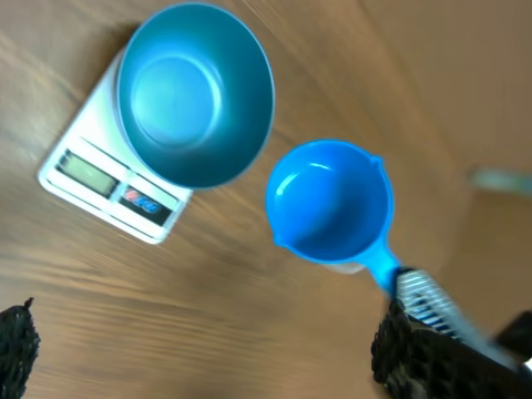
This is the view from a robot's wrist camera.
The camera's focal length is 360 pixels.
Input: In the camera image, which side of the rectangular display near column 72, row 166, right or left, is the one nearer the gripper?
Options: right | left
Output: right
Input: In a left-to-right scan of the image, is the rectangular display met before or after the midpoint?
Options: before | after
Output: before
